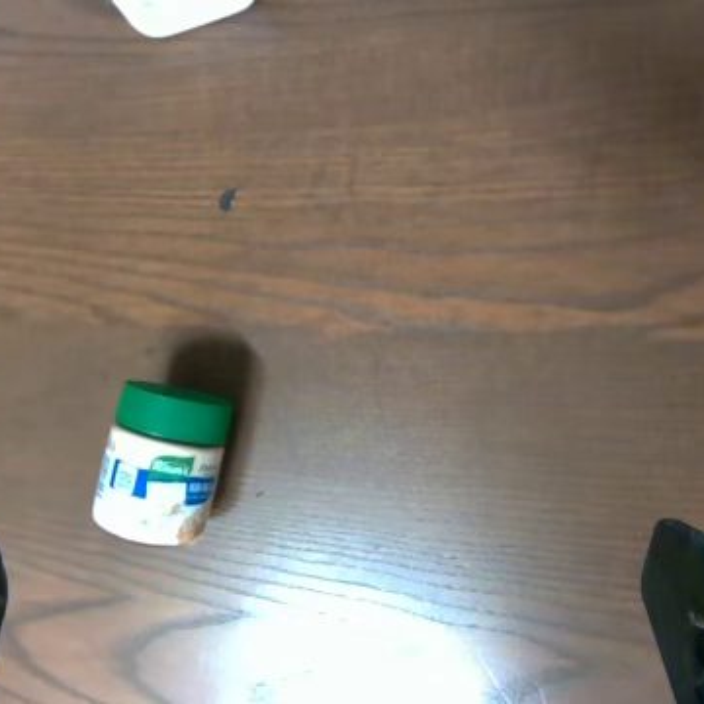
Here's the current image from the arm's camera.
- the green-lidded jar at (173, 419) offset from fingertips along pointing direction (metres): 0.230
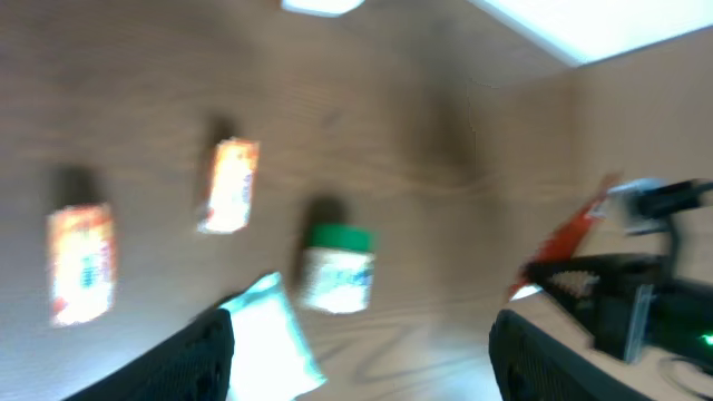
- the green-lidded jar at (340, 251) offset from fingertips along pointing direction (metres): 0.226
